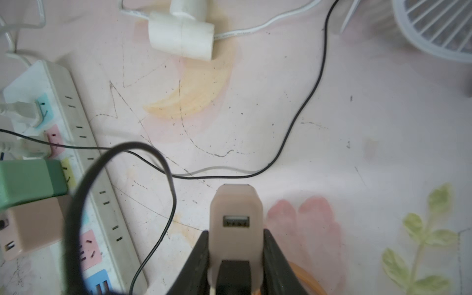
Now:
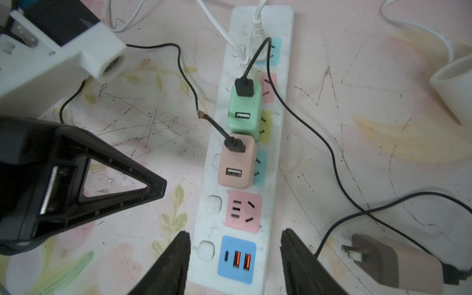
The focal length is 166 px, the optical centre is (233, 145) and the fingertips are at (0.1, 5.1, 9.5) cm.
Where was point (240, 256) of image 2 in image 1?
[100, 287]
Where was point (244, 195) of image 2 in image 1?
[82, 237]
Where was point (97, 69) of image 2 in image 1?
out of view
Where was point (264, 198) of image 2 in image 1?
[94, 229]
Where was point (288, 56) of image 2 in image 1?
[60, 101]
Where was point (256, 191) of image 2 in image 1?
[87, 228]
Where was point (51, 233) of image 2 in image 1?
out of view
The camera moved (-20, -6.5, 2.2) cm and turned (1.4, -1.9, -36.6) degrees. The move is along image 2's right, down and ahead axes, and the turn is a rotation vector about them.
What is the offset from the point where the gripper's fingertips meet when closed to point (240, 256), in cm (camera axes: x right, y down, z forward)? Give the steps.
Same point in image 1: (100, 287)
Lens distortion: small
Corrected for the turn = (100, 287) rotated by (-1.4, 1.9, 36.6) degrees = (49, 184)
Parallax in x = 49 − 240 = -191 px
Pixels from centre = 49 − 233 = -184 px
Depth = (focal length × move right − pixels from centre × move ahead) / parallax = (166 × (-20) − (-184) × 2.2) / (-191) = (-3320 − (-404.8)) / (-191) = -2915.2 / (-191) = 15.3 cm
Right of the camera ≈ 0.6 cm
Down from the camera ≈ 9.5 cm
From the fingertips = (right, down, depth) − fingertips = (0.6, 9.5, 15.3) − (0.1, 5.1, 9.5) = (0.5, 4.4, 5.8) cm
Between the fingers? no
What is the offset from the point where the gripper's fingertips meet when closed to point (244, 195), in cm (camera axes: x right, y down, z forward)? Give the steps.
Same point in image 1: (82, 237)
Lens distortion: small
Corrected for the turn = (82, 237) rotated by (-1.4, 1.9, 36.6) degrees = (65, 135)
Parallax in x = 65 − 244 = -179 px
Pixels from centre = 65 − 233 = -168 px
Depth = (focal length × move right − pixels from centre × move ahead) / parallax = (166 × (-20) − (-168) × 2.2) / (-179) = (-3320 − (-369.6)) / (-179) = -2950.4 / (-179) = 16.5 cm
Right of the camera ≈ 1.1 cm
Down from the camera ≈ 4.6 cm
From the fingertips = (right, down, depth) − fingertips = (1.1, 4.6, 16.5) − (0.1, 5.1, 9.5) = (1.0, -0.5, 7.0) cm
Between the fingers? no
